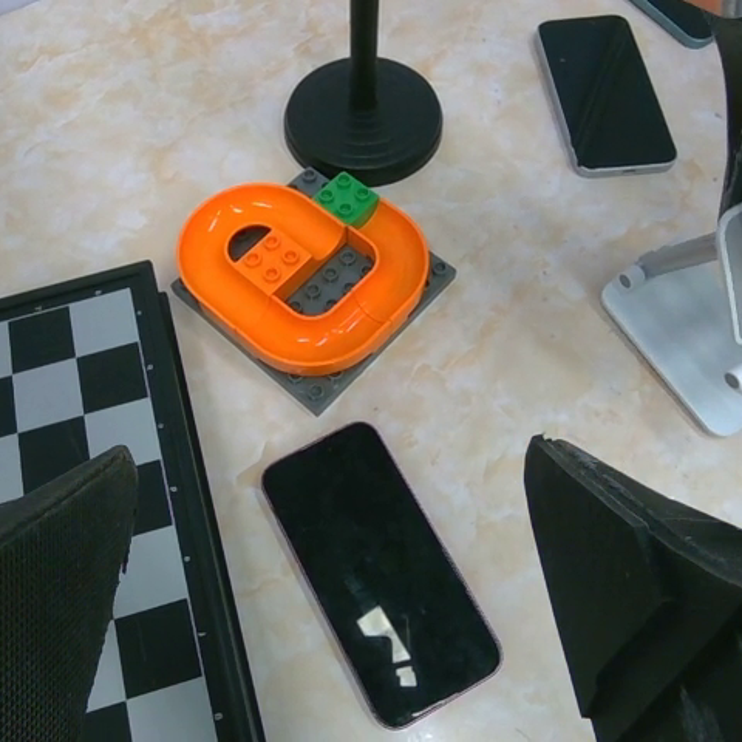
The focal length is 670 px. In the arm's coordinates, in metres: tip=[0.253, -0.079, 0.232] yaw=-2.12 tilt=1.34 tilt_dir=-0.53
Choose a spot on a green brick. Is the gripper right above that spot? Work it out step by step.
Green brick: pixel (348, 197)
Going straight down, the gripper lands at: (362, 599)
Offset right in the picture ≈ -0.006 m
Offset up in the picture ≈ 0.237 m
Picture right, in the arm's axes = (cos(yaw), sin(yaw)) = (cos(-2.12), sin(-2.12)) = (-0.522, -0.853)
Picture up, in the arm's axes = (-sin(yaw), cos(yaw)) = (0.853, -0.522)
Move = offset right × picture right + offset up × picture up = -0.006 × (-0.522, -0.853) + 0.237 × (0.853, -0.522) = (0.205, -0.119) m
Goal = tip + move = (0.253, -0.079) + (0.205, -0.119) = (0.458, -0.198) m
Distance to move = √(0.205² + (-0.119)²) = 0.237 m
Lined up (within 0.02 m)? 0.237 ≥ 0.02, so no
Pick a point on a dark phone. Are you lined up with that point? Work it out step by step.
Dark phone: pixel (411, 633)
Going straight down, the gripper lands at: (362, 599)
Offset right in the picture ≈ 0.024 m
Offset up in the picture ≈ -0.016 m
Picture right, in the arm's axes = (cos(yaw), sin(yaw)) = (cos(-2.12), sin(-2.12)) = (-0.522, -0.853)
Picture up, in the arm's axes = (-sin(yaw), cos(yaw)) = (0.853, -0.522)
Move = offset right × picture right + offset up × picture up = 0.024 × (-0.522, -0.853) + (-0.016) × (0.853, -0.522) = (-0.026, -0.012) m
Goal = tip + move = (0.253, -0.079) + (-0.026, -0.012) = (0.227, -0.091) m
Distance to move = √((-0.026)² + (-0.012)²) = 0.029 m
Lined up (within 0.02 m)? 0.029 ≥ 0.02, so no
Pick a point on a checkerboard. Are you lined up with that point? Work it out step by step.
Checkerboard: pixel (34, 379)
Going straight down, the gripper lands at: (362, 599)
Offset right in the picture ≈ -0.177 m
Offset up in the picture ≈ 0.109 m
Picture right, in the arm's axes = (cos(yaw), sin(yaw)) = (cos(-2.12), sin(-2.12)) = (-0.522, -0.853)
Picture up, in the arm's axes = (-sin(yaw), cos(yaw)) = (0.853, -0.522)
Move = offset right × picture right + offset up × picture up = -0.177 × (-0.522, -0.853) + 0.109 × (0.853, -0.522) = (0.185, 0.094) m
Goal = tip + move = (0.253, -0.079) + (0.185, 0.094) = (0.438, 0.015) m
Distance to move = √(0.185² + 0.094²) = 0.208 m
Lined up (within 0.02 m)? 0.208 ≥ 0.02, so no
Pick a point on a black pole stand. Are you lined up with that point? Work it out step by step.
Black pole stand: pixel (362, 122)
Going straight down, the gripper lands at: (362, 599)
Offset right in the picture ≈ 0.003 m
Offset up in the picture ≈ 0.311 m
Picture right, in the arm's axes = (cos(yaw), sin(yaw)) = (cos(-2.12), sin(-2.12)) = (-0.522, -0.853)
Picture up, in the arm's axes = (-sin(yaw), cos(yaw)) = (0.853, -0.522)
Move = offset right × picture right + offset up × picture up = 0.003 × (-0.522, -0.853) + 0.311 × (0.853, -0.522) = (0.264, -0.165) m
Goal = tip + move = (0.253, -0.079) + (0.264, -0.165) = (0.517, -0.244) m
Distance to move = √(0.264² + (-0.165)²) = 0.311 m
Lined up (within 0.02 m)? 0.311 ≥ 0.02, so no
